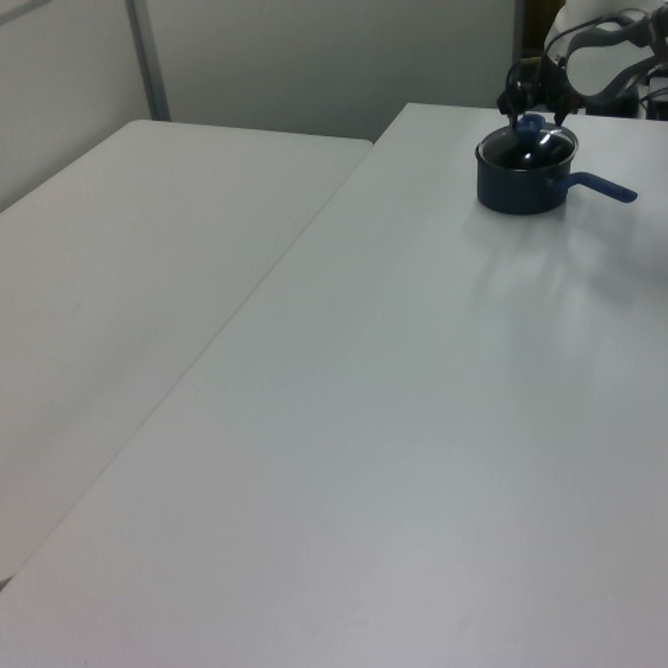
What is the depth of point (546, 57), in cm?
132.5
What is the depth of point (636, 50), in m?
1.089
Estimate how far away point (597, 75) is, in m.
1.139
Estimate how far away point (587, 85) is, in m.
1.157
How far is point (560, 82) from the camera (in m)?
1.328
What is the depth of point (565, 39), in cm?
125.7
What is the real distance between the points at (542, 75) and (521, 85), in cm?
3.8
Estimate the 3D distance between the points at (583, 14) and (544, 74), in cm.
13.8
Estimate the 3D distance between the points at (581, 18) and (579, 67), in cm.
11.1
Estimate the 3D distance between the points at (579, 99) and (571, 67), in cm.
28.7
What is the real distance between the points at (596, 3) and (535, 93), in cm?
21.0
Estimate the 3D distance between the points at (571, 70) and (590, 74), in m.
0.032
